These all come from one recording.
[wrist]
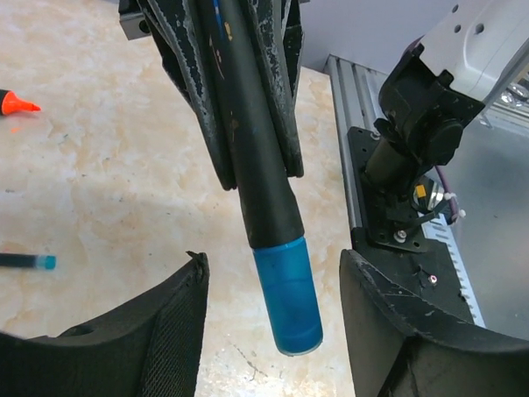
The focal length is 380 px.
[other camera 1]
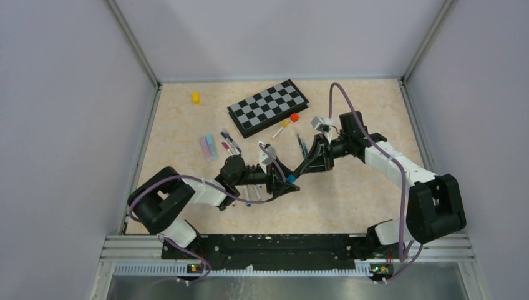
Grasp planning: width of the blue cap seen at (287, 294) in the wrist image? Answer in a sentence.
In reality, the blue cap seen at (287, 294) in the wrist image is 1.4 cm wide.

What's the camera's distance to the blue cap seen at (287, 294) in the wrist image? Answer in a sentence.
From the look of it, the blue cap seen at (287, 294) in the wrist image is 10.4 cm from the camera.

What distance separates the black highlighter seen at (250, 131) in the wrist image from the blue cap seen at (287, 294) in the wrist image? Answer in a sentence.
The distance of the black highlighter seen at (250, 131) in the wrist image from the blue cap seen at (287, 294) in the wrist image is about 4.6 cm.

